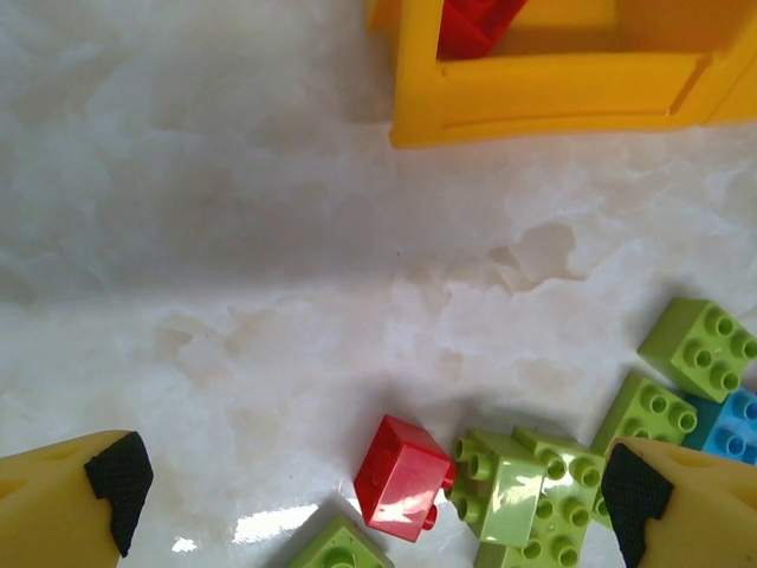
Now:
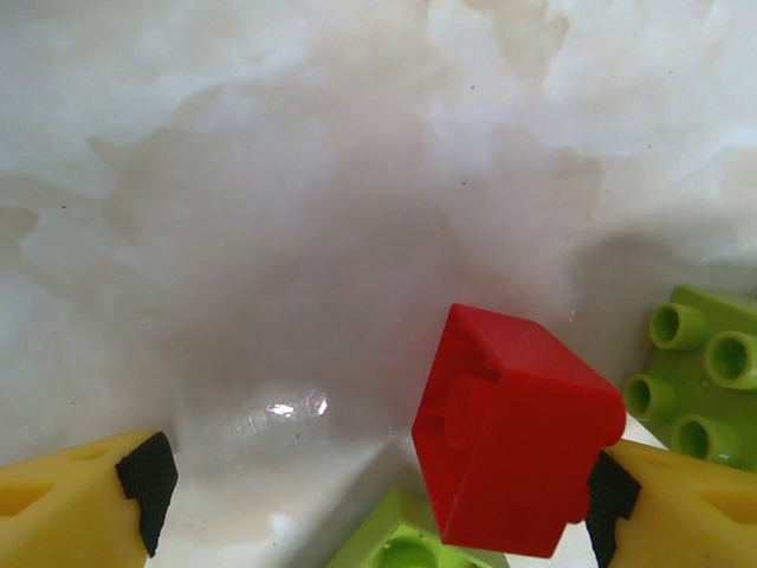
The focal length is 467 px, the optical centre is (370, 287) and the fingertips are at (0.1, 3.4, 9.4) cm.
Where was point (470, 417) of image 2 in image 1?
[385, 465]
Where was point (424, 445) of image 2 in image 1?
[360, 486]
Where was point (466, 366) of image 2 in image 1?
[387, 445]
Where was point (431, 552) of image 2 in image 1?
[352, 557]
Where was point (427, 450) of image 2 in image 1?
[362, 488]
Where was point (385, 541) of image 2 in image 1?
[329, 542]
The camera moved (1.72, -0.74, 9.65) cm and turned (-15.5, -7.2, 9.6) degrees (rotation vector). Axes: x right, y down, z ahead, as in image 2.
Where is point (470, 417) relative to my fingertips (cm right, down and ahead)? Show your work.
Match in image 1: (385, 465)
Lens distortion: small
With the camera's turn undone = (385, 465) rotated by (15.5, 7.2, -9.6) degrees = (460, 323)
Parallax in y = 323 - 417 = -94 px
Pixels from centre = 323 - 287 = 36 px
Depth = (focal length * move down - pixels from centre * move ahead) / parallax = (467 * (-0.74) - 36 * 9.65) / (-94) = (-345.58 - 347.4) / (-94) = -692.98 / (-94) = 7.4 cm
Right of the camera = (x - centre x) * depth / focal length = (470 - 370) * 7.4 / 467 = 1.6 cm
Down from the camera = (y - centre y) * depth / focal length = (417 - 287) * 7.4 / 467 = 2.1 cm
From the fingertips = (right, down, depth) - fingertips = (1.6, 2.1, 7.4) - (0.1, 3.4, 9.4) = (1.5, -1.3, -2.0) cm
Is that point where the fingertips would close? no
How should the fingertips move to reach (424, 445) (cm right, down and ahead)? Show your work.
Match in image 1: (360, 486)
Lens distortion: small
With the camera's turn undone = (360, 486) rotated by (15.5, 7.2, -9.6) degrees = (439, 345)
Parallax in y = 345 - 445 = -100 px
Pixels from centre = 345 - 287 = 58 px
Depth = (focal length * move down - pixels from centre * move ahead) / parallax = (467 * (-0.74) - 58 * 9.65) / (-100) = (-345.58 - 559.7) / (-100) = -905.28 / (-100) = 9.1 cm
Right of the camera = (x - centre x) * depth / focal length = (424 - 370) * 9.1 / 467 = 1.1 cm
Down from the camera = (y - centre y) * depth / focal length = (445 - 287) * 9.1 / 467 = 3.1 cm
From the fingertips = (right, down, depth) - fingertips = (1.1, 3.1, 9.1) - (0.1, 3.4, 9.4) = (1.0, -0.3, -0.3) cm
Is that point where the fingertips would close? yes
